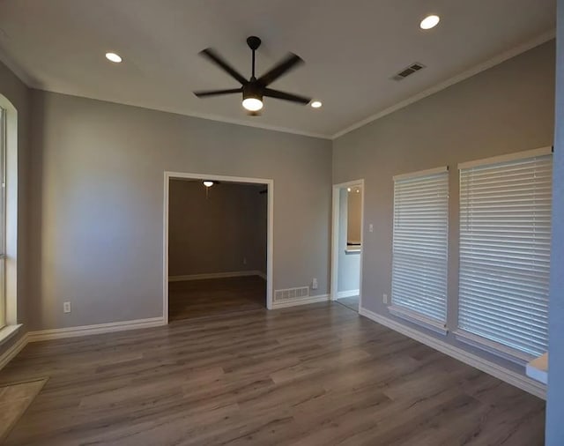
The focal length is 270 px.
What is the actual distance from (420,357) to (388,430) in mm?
1306

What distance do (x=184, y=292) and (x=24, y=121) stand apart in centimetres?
374

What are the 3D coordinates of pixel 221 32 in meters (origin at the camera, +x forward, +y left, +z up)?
(2.26, 0.51, 1.62)

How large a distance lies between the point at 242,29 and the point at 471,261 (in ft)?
10.3

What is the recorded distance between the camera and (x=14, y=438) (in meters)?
1.80

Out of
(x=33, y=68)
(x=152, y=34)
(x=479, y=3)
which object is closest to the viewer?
(x=479, y=3)

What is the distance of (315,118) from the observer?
4129 mm

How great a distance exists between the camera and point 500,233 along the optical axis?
257 centimetres

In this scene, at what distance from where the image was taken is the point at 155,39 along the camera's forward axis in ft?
7.75

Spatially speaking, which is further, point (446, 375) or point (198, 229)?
point (198, 229)

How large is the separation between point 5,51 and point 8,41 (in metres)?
0.22

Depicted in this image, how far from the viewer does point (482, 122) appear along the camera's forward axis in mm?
2748

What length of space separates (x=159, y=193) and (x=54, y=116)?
1469mm

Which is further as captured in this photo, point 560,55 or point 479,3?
point 479,3

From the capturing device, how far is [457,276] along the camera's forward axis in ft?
9.62

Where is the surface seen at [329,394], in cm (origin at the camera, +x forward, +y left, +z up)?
(231, -41, -149)

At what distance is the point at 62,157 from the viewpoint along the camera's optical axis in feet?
10.9

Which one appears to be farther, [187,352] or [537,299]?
[187,352]

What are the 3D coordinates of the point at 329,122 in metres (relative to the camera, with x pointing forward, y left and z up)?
(4.31, -0.76, 1.62)

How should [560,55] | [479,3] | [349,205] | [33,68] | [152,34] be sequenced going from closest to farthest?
[560,55]
[479,3]
[152,34]
[33,68]
[349,205]

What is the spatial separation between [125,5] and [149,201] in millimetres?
2289

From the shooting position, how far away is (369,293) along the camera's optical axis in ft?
13.7

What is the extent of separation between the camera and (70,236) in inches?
132
